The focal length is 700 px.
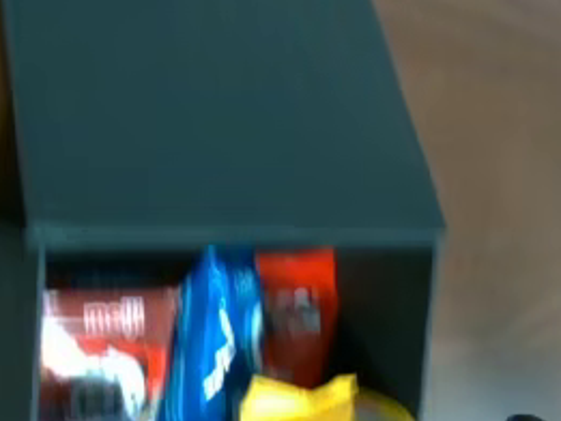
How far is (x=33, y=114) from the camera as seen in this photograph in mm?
226

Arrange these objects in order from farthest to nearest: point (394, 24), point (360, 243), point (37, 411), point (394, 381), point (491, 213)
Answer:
point (491, 213), point (394, 24), point (394, 381), point (360, 243), point (37, 411)

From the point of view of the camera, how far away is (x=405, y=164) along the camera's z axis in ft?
1.09

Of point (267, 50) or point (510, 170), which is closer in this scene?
point (267, 50)

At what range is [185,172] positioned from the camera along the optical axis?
254 millimetres

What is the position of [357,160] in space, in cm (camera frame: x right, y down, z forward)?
(3.2, -2.2, 31.3)

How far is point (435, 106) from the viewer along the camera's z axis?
0.45 meters

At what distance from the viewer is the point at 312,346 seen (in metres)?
0.37

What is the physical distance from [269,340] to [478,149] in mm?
217

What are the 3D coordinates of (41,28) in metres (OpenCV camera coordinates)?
(-0.086, -0.066, 0.241)

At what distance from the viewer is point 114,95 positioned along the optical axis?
0.25 metres

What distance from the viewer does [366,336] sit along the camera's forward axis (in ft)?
1.20

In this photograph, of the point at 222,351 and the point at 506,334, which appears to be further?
the point at 506,334

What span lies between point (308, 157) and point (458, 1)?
220 mm

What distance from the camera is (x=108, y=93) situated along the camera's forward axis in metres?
0.25

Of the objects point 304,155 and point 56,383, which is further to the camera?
point 304,155

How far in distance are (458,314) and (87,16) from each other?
0.33 m

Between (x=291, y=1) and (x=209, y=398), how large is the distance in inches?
7.15

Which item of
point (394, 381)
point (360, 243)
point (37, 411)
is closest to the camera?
point (37, 411)

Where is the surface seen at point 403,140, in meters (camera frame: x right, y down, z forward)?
(0.055, -0.032, 0.336)

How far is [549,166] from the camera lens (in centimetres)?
54.0

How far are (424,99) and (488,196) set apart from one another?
9.3 cm

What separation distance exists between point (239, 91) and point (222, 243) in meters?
0.06
